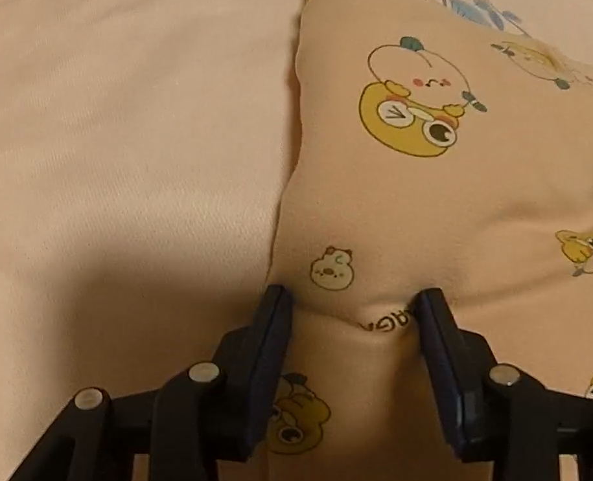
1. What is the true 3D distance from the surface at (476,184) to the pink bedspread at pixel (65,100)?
154 mm
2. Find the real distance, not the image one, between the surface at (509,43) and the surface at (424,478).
181 mm
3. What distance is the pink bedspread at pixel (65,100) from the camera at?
130 mm
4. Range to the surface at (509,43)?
148 mm
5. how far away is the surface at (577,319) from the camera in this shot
120 mm
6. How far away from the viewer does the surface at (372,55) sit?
125 mm
